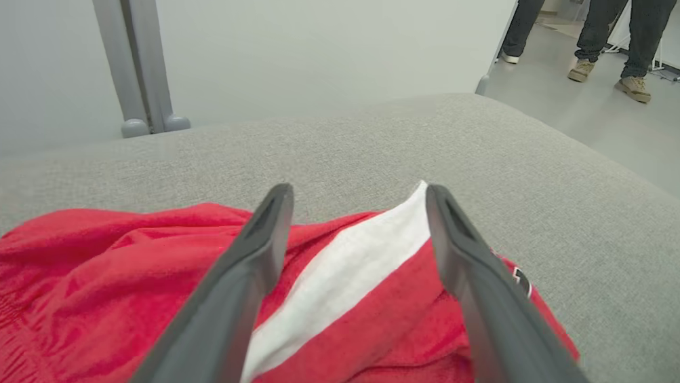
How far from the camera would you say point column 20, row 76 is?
The camera sees point column 20, row 76 at a depth of 17.6 inches.
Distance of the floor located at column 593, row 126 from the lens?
The camera is separated from the floor located at column 593, row 126 by 68.7 inches.
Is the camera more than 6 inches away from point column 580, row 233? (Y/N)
Y
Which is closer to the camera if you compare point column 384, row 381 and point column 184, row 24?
Between point column 384, row 381 and point column 184, row 24, the lens is nearest to point column 384, row 381.
